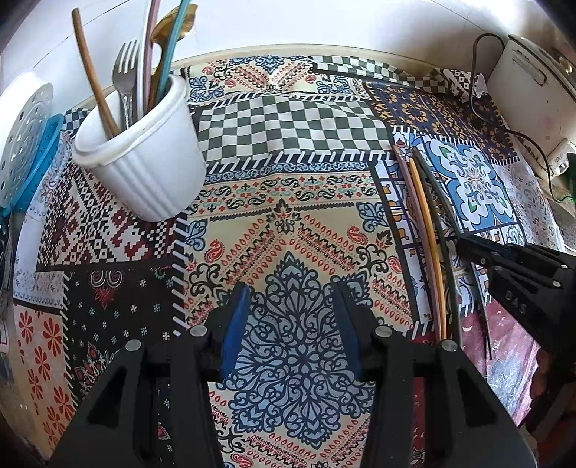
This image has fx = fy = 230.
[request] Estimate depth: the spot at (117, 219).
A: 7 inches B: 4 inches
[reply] A
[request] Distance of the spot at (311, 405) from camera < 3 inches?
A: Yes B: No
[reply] B
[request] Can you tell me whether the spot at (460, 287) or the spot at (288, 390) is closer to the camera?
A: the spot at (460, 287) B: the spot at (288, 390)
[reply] B
